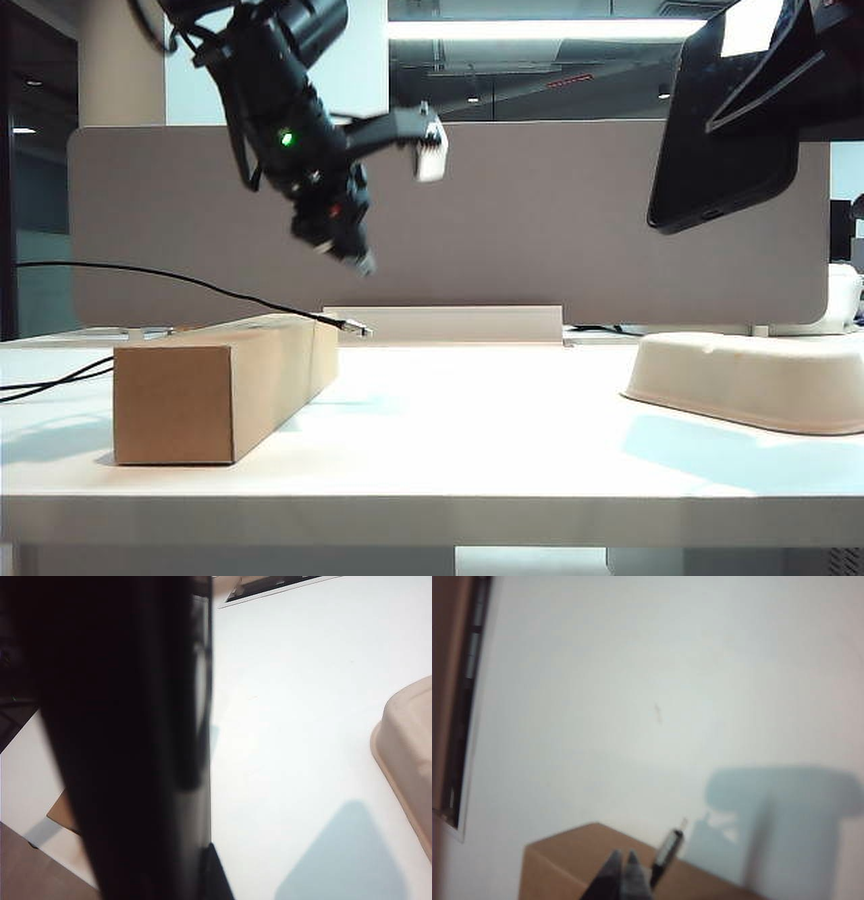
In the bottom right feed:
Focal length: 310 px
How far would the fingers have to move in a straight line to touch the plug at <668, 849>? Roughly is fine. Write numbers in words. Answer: five centimetres
